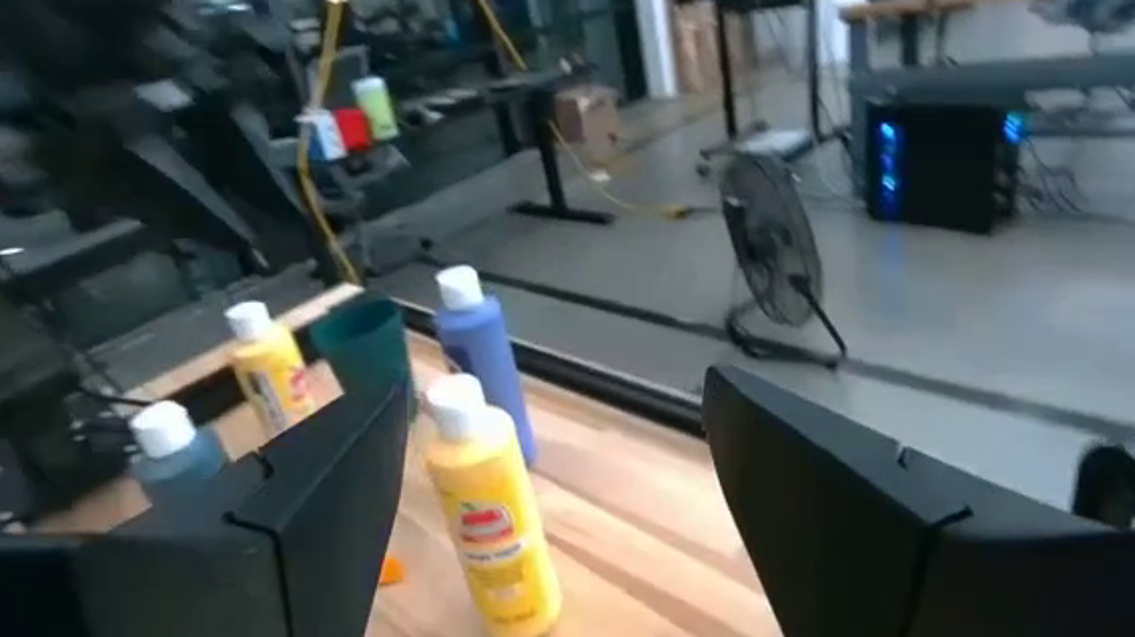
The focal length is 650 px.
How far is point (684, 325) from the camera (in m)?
2.298
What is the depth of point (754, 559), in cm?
9.0
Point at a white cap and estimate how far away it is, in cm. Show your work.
Position in the image: (161, 425)
Edges: (151, 405), (174, 452)
Size in pixels = sqrt((174 - 151)^2 + (452 - 405)^2) = 52 px
True size: about 3.1 cm
Depth = focal length * true size / size in pixels = 650 * 3.1 / 52 = 38.8 cm
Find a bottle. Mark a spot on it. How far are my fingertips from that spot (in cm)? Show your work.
Where the fingertips would meet: pixel (569, 389), depth: about 10.9 cm
Bottle: pixel (478, 469), depth: about 32.1 cm
Forward = object depth - fingertip depth = 32.1 - 10.9 = 21.2 cm
Right of the fingertips: about -2.4 cm
Down from the fingertips: about 7.6 cm
Total distance = sqrt(forward^2 + right^2 + down^2) = sqrt(21.2^2 + (-2.4)^2 + 7.6^2) = 22.6 cm
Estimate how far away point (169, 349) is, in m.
3.177
